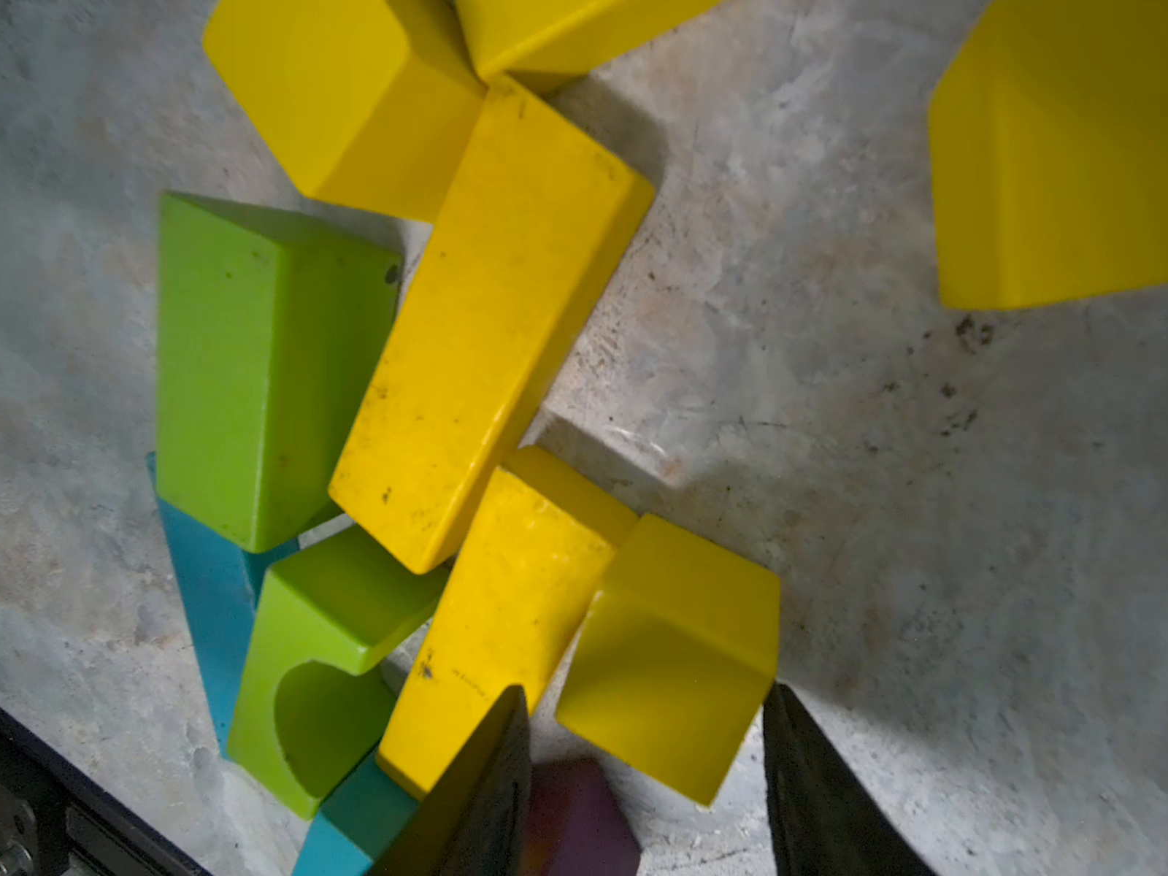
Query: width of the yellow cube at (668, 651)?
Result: 3.0 cm
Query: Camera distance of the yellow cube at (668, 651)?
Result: 7.9 cm
